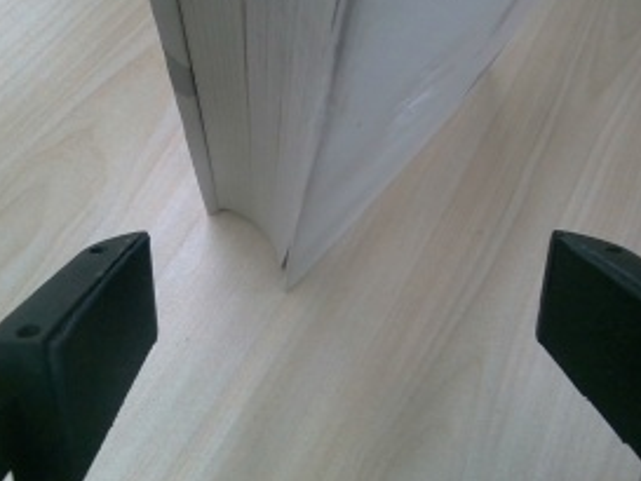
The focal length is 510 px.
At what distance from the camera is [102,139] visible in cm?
20.9

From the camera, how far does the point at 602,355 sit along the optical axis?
70 millimetres

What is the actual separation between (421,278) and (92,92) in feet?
0.528

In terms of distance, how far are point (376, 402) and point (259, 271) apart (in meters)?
0.066

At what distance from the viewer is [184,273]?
19.6cm

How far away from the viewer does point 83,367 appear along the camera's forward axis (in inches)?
2.82

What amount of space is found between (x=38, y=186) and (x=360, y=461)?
16.3cm

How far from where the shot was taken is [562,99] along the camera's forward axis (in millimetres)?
243

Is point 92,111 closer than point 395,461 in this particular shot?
No

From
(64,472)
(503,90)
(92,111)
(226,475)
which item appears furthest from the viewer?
(503,90)

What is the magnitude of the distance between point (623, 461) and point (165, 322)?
177 millimetres

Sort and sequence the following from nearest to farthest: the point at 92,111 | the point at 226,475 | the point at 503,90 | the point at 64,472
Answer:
the point at 64,472 → the point at 226,475 → the point at 92,111 → the point at 503,90

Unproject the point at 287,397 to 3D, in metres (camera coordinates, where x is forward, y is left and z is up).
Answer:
(0.186, 0.012, -0.057)

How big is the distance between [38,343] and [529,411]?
181 mm

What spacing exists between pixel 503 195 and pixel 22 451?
20.2 centimetres

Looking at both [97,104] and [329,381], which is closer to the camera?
[329,381]

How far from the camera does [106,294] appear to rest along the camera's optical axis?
79mm

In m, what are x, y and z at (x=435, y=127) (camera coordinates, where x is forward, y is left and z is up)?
(0.223, -0.050, 0.049)

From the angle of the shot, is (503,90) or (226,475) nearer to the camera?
(226,475)

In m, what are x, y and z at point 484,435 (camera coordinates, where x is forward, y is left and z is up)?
(0.190, -0.060, -0.071)

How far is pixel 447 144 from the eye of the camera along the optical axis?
22.8 cm

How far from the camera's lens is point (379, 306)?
20.1 centimetres

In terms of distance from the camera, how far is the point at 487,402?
7.64 inches
